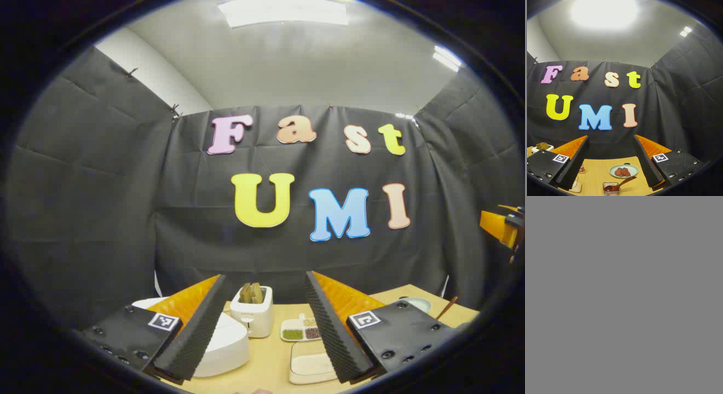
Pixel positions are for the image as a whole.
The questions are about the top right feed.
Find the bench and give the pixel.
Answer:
[599,171]

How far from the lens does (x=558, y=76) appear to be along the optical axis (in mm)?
834

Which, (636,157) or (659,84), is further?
(659,84)

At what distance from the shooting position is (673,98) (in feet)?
2.87

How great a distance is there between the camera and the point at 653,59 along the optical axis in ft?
7.49

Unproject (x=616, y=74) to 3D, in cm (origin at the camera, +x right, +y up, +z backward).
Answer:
(-10.2, 33.6, -108.1)

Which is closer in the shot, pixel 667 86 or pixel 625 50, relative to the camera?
pixel 667 86

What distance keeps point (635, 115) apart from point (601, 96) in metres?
0.45

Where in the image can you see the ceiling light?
(604,12)

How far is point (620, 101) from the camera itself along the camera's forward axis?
3.204 ft

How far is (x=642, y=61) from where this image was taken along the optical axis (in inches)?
95.37

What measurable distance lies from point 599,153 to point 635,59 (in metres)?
2.62

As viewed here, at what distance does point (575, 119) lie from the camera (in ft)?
2.56

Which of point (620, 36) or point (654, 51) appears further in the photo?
point (654, 51)

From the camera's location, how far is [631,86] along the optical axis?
108.0 cm

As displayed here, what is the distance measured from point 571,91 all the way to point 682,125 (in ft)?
4.07

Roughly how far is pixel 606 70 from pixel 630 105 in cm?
59.7

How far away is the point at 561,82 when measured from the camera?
82.9cm

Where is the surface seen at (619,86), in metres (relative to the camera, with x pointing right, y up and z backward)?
(-0.061, 0.164, -1.043)
